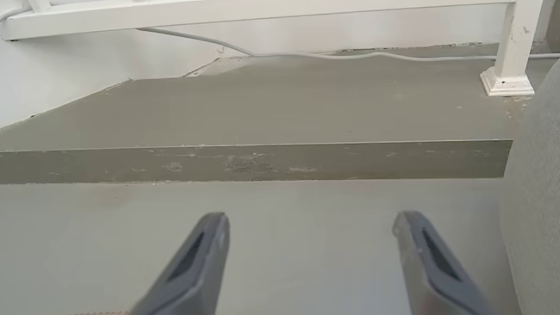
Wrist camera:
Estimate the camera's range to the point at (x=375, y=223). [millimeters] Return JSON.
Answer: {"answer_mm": 611}
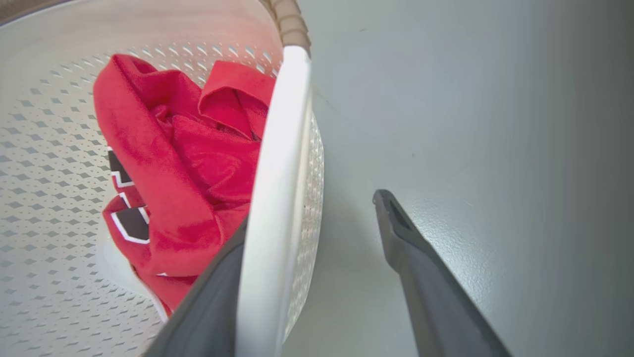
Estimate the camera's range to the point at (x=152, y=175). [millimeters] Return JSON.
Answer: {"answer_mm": 142}
